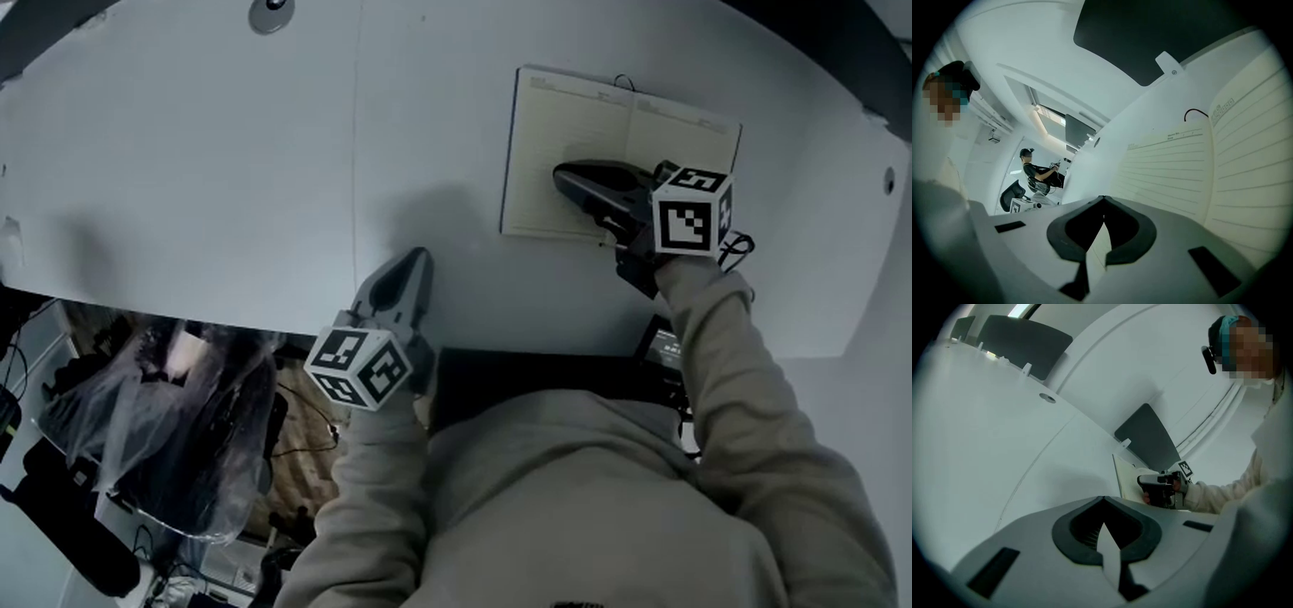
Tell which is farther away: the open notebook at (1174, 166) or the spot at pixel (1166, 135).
The more distant is the spot at pixel (1166, 135).

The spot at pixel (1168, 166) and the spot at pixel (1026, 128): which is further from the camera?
the spot at pixel (1026, 128)

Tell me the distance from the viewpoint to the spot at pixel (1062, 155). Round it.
Around 2.52 meters.

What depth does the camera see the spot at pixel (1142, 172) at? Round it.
Roughly 0.13 meters from the viewpoint.

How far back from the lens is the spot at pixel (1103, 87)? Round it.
Roughly 0.37 meters from the viewpoint.

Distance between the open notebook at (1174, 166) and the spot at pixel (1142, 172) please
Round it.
Best guess: 0.05 meters.

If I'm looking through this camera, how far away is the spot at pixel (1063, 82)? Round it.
Looks like 0.41 meters.

